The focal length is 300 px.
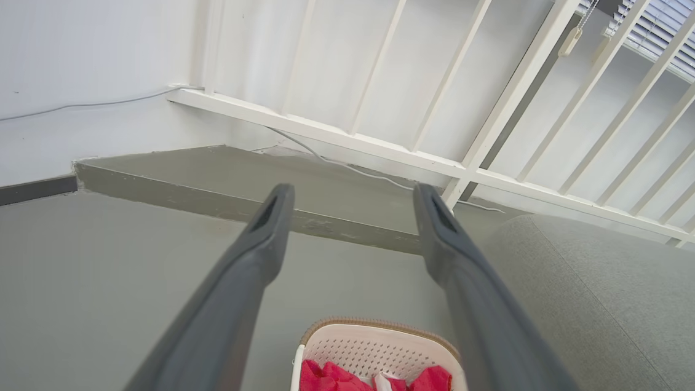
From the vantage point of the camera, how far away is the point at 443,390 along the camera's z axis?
50.5cm

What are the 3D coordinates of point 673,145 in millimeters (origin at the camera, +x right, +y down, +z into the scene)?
(1170, -177, 1022)

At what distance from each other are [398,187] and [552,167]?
1.874 ft

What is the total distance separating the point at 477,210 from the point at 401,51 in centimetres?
64.4

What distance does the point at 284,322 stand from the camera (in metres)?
0.612

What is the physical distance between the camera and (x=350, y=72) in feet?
3.205

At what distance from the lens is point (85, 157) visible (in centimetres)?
65.5

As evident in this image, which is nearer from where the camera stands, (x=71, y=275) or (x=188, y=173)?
(x=71, y=275)

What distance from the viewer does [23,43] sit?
17.92 inches

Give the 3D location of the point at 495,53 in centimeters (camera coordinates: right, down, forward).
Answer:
(48.3, -46.3, 95.0)

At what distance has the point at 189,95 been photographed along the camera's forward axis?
71.5cm

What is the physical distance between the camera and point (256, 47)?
0.799 metres

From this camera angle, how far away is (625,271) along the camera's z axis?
0.517 meters

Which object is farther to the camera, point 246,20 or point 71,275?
point 246,20

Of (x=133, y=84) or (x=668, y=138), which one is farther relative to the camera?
(x=668, y=138)

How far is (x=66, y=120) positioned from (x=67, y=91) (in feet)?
0.217

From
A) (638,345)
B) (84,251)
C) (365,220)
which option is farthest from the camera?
(365,220)

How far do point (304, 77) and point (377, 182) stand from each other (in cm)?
43.5

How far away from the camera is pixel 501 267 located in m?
0.634

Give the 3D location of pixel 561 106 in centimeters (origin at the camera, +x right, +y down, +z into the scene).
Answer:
(75.0, -31.2, 102.7)

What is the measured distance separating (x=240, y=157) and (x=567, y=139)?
43.68 inches

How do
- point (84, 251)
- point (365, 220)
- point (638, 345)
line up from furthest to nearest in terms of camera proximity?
1. point (365, 220)
2. point (84, 251)
3. point (638, 345)

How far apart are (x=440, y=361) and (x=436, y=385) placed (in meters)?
0.036
